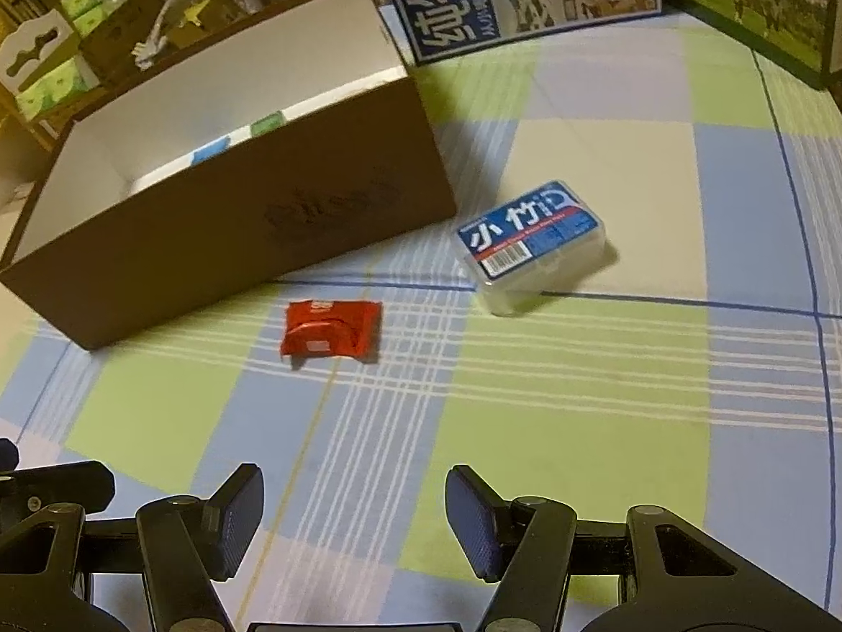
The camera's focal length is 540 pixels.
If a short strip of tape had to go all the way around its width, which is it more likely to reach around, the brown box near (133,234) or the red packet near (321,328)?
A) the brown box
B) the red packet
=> B
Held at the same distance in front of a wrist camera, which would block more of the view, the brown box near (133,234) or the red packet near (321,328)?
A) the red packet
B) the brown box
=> B
